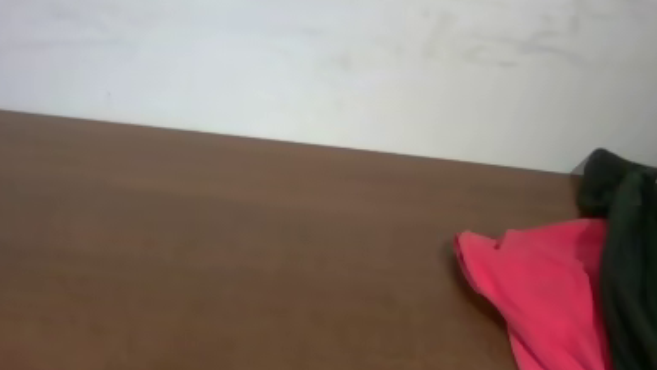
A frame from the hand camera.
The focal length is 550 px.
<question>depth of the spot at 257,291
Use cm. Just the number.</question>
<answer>40</answer>
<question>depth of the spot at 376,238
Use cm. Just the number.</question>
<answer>47</answer>
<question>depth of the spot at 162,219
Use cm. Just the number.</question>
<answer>48</answer>
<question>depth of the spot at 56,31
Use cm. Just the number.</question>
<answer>63</answer>
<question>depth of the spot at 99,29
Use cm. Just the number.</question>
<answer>62</answer>
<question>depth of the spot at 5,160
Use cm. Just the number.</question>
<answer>57</answer>
